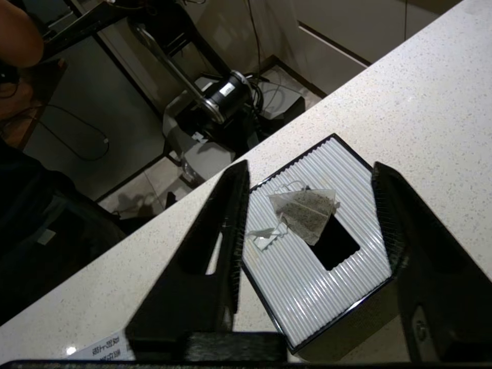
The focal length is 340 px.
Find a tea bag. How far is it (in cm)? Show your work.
Position in the image: (304, 206)
Endpoints: (276, 216), (329, 217)
Apparent span = √((329 − 276)² + (217 − 216)²) = 53 px
True span ≈ 4.2 cm
Depth = focal length × true span / apparent span = 340 × 4.2 / 53 = 26.9 cm
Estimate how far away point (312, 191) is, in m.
0.268
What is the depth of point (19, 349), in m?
0.436
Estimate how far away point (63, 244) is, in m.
0.528
